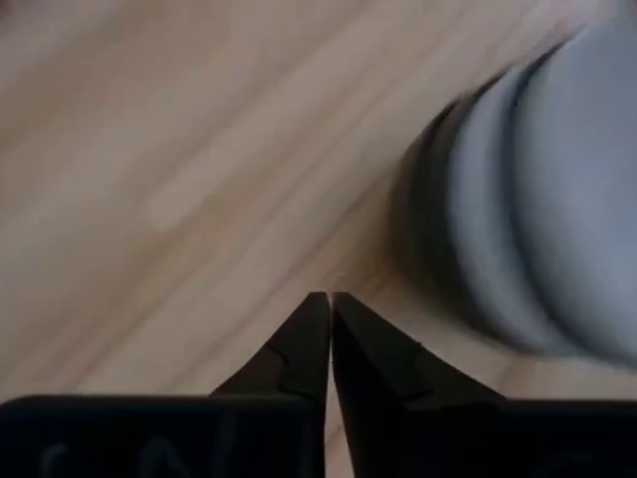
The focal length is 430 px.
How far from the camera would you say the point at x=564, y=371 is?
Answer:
33.0 centimetres.
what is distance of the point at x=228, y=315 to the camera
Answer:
23.7 centimetres.
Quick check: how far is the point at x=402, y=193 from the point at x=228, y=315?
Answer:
14.2 centimetres.
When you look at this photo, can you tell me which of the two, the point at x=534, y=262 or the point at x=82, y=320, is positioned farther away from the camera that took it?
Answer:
The point at x=82, y=320.
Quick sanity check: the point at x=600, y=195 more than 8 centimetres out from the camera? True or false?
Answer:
True.
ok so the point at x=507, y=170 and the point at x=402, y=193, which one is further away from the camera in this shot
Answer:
The point at x=402, y=193.
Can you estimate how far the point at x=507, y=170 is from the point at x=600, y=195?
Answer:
3.2 centimetres.
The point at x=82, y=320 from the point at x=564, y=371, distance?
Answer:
33.2 centimetres.
